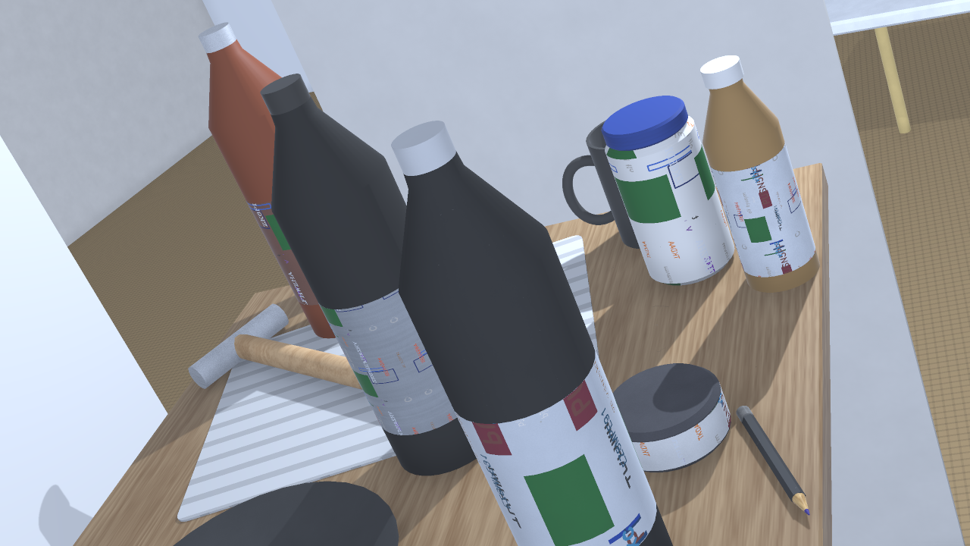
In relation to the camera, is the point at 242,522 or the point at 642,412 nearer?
the point at 642,412

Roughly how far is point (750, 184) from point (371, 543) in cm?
38.7

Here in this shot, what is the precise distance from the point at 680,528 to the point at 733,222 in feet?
0.922

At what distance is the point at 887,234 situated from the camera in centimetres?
259.1

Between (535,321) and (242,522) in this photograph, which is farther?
(242,522)

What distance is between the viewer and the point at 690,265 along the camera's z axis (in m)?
1.006

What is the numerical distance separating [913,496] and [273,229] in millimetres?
1070

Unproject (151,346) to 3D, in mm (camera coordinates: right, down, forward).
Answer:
(-983, 218, 3564)

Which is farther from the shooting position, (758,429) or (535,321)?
(758,429)

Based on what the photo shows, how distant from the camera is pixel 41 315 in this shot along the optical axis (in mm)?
1346

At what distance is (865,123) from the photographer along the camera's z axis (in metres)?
3.084

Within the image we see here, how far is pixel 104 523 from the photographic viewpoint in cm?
104.2

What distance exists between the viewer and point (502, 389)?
2.112 ft

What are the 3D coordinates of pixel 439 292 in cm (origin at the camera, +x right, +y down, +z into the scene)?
(-2.4, 1.0, 62.4)

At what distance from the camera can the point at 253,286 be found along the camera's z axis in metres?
3.676

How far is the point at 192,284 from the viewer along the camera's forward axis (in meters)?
3.882

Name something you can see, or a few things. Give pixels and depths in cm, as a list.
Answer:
- jar (668, 190): 97.5 cm

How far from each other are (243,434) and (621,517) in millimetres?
489
